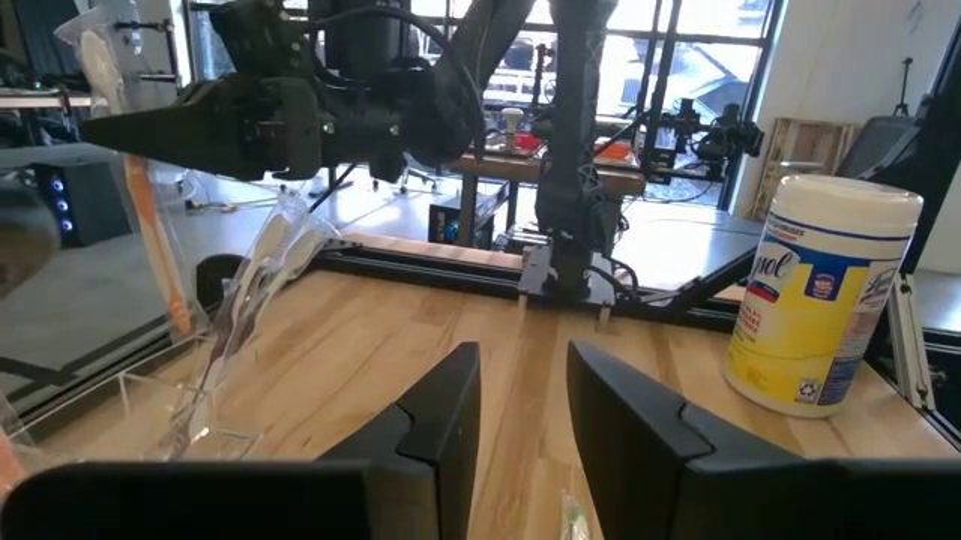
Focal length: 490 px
Relative to the jaws, the side-to-side position of the yellow wipes tub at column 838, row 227 is 27.6 cm right.
The fingertips would draw level with the yellow wipes tub after a forward move of 28.3 cm.
